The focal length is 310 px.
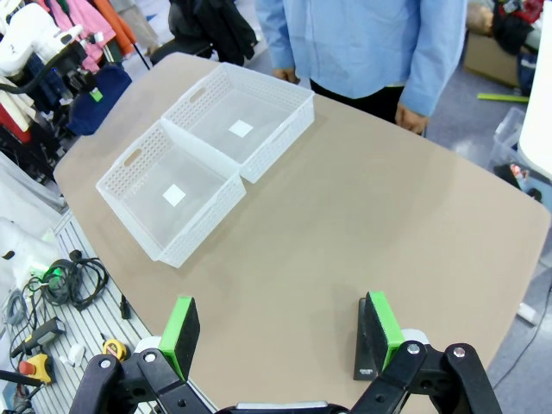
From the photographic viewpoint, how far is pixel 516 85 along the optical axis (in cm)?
156.3

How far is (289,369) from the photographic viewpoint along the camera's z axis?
0.42 m

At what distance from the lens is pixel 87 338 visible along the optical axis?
680mm

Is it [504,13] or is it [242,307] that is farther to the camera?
[504,13]

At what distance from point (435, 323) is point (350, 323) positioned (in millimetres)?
127

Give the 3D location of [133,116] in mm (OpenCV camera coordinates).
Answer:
(-428, -289, 842)

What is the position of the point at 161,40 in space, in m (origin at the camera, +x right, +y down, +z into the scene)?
(-1.449, -2.172, 3.373)

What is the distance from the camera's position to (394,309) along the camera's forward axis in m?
0.42

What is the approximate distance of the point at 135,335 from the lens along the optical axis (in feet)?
2.15

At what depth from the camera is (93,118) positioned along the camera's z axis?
0.70 meters

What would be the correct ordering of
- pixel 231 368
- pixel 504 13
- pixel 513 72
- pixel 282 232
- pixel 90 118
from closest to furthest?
1. pixel 231 368
2. pixel 282 232
3. pixel 90 118
4. pixel 504 13
5. pixel 513 72

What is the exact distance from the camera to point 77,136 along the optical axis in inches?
106.41

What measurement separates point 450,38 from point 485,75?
183.8cm

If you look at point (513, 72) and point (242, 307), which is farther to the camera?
point (513, 72)

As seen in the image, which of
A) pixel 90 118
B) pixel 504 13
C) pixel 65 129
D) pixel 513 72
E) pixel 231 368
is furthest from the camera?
pixel 65 129

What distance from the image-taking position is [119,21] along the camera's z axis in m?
1.56

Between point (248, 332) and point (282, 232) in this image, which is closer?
point (248, 332)

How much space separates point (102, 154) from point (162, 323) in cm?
55.1

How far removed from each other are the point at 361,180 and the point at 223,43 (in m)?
2.01

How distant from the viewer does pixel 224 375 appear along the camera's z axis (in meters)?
0.44

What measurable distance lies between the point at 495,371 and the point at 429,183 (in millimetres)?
1080

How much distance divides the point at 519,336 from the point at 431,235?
43.26 inches

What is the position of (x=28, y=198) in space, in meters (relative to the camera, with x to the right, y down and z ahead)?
(-1.636, -0.092, 1.613)
